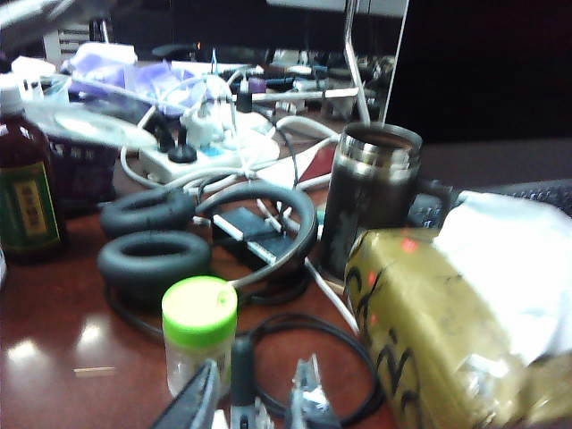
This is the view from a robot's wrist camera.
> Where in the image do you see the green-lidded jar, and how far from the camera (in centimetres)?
(201, 335), 26 cm
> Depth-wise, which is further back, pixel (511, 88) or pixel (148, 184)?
pixel (148, 184)
